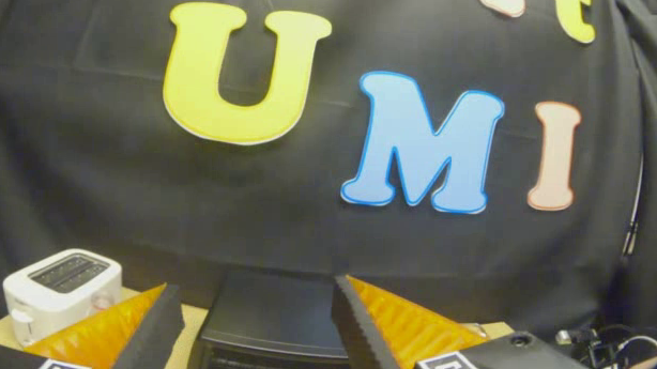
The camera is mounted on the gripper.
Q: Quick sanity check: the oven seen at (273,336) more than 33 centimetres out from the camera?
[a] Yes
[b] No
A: [a] Yes
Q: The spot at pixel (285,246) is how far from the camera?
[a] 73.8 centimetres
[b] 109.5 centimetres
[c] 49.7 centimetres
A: [a] 73.8 centimetres
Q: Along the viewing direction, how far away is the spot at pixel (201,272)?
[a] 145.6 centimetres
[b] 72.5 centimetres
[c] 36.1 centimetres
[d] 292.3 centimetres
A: [b] 72.5 centimetres
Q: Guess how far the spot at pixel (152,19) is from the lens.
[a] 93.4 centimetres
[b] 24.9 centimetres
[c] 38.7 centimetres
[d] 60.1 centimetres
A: [d] 60.1 centimetres
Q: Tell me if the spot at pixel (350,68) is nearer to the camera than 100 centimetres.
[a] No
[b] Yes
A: [b] Yes
